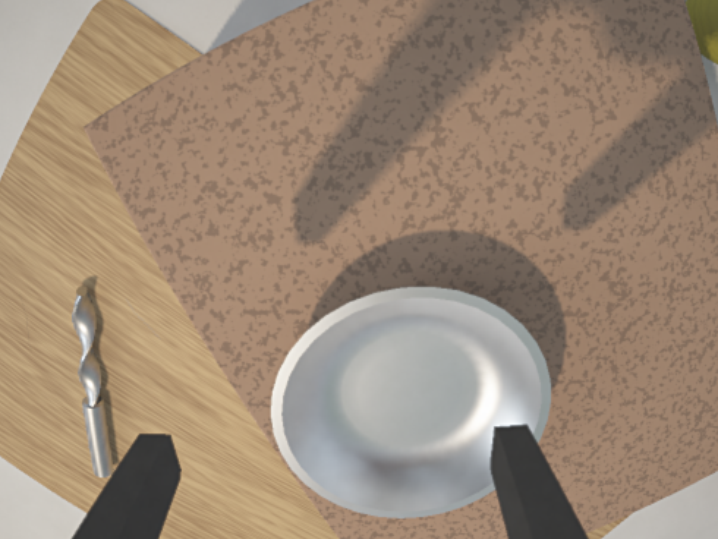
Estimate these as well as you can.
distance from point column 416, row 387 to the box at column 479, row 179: 6.4 cm
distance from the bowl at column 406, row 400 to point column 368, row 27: 10.7 cm
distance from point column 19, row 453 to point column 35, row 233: 14.6 cm
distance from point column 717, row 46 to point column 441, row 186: 14.7 cm
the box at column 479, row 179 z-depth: 14.4 cm
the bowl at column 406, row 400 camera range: 16.3 cm
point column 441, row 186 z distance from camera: 14.4 cm
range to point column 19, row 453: 27.8 cm
